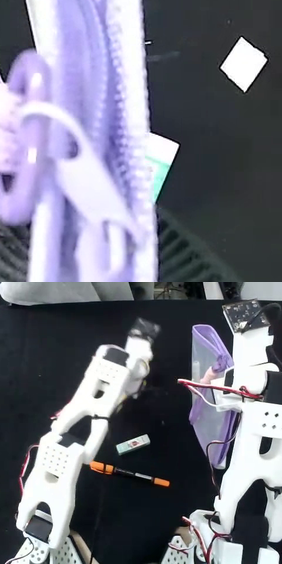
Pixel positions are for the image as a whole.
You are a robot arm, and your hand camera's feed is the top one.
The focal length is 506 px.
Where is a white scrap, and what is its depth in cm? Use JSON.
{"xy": [242, 63], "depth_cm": 30.6}
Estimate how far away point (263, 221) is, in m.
0.311
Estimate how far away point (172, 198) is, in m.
0.304
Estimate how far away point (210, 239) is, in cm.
30.8
